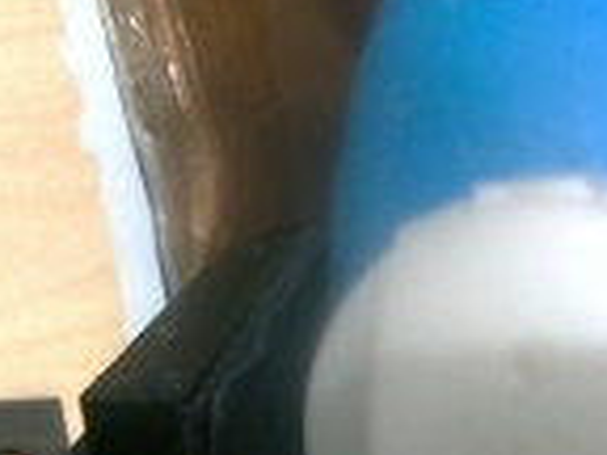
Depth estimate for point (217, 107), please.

100 mm

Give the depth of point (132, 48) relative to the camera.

93 mm

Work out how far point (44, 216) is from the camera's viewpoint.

324 mm

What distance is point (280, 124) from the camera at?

97 mm

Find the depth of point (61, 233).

322 mm

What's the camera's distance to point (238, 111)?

101 mm

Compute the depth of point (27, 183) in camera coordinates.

324 mm

